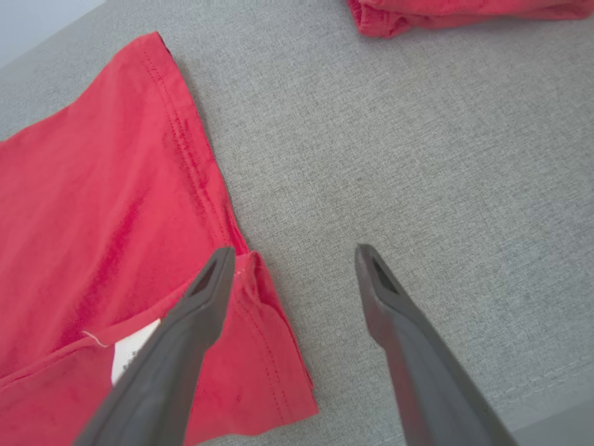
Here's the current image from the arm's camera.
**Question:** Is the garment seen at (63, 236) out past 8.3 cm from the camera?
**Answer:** Yes.

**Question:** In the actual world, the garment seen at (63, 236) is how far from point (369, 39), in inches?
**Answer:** Approximately 8.9 in.

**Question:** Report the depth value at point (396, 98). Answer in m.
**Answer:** Approximately 0.176 m.

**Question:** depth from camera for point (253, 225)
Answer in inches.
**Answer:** Approximately 6.6 in.

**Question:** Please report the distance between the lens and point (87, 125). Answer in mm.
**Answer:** Approximately 219 mm.

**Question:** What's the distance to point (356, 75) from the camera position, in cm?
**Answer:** Approximately 18.8 cm.

